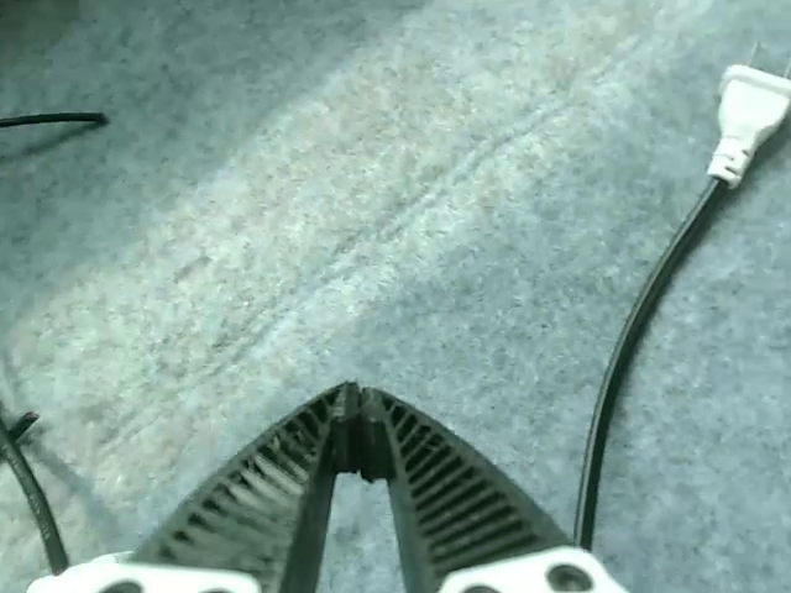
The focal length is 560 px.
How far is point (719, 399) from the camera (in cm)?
16.9
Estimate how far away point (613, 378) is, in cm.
17.4
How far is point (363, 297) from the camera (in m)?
0.200
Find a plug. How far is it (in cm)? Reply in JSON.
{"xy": [757, 95], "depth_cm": 18.9}
